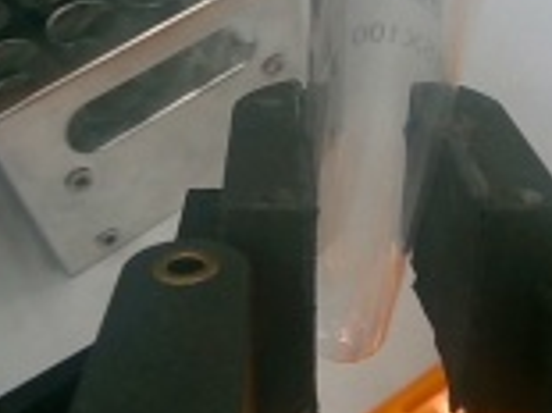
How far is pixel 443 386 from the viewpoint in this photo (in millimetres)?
167

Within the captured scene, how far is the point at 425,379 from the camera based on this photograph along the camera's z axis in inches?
6.63

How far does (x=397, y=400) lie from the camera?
167 mm

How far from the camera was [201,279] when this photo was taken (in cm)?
7.0

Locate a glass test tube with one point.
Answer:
(404,65)

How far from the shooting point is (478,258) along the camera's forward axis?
3.00 inches

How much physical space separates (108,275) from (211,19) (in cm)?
9.0

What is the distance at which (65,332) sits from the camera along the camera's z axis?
24.5 cm

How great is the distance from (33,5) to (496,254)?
18.4 cm

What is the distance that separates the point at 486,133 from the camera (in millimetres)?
83

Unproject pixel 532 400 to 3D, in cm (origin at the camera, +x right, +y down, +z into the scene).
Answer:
(2.8, 2.1, 8.4)

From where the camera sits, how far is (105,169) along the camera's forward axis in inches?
9.20

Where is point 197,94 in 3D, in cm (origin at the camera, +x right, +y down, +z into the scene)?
(-2.4, -3.5, 23.8)
